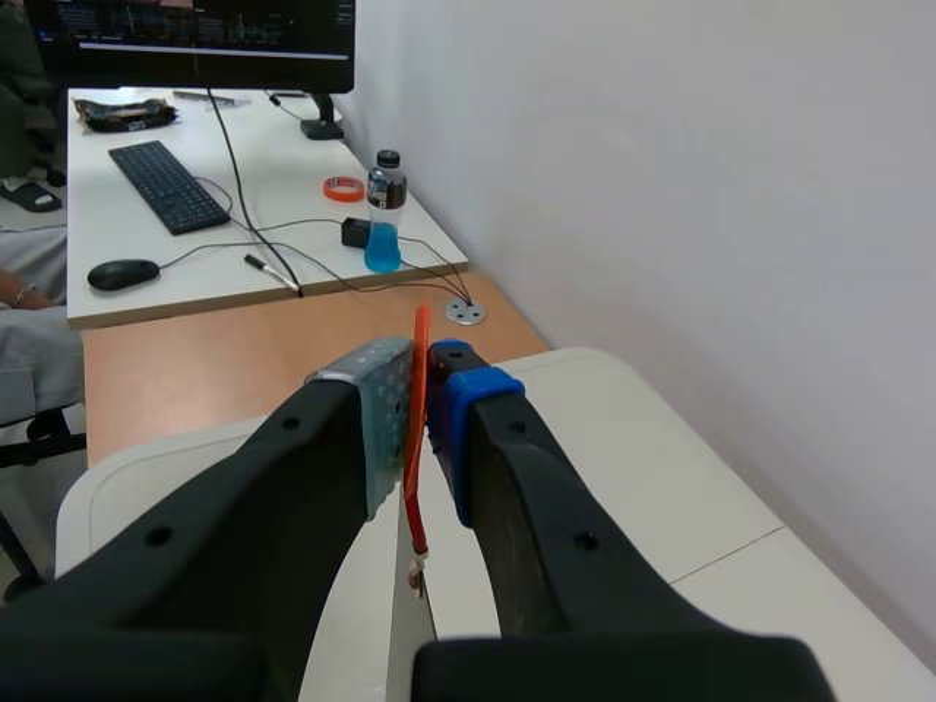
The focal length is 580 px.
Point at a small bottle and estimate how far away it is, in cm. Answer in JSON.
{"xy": [385, 179], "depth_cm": 95.8}
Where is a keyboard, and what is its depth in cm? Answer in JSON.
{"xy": [161, 179], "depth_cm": 117.0}
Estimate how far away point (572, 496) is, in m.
0.072
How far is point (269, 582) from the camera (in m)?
0.077
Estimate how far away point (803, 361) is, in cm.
60.2
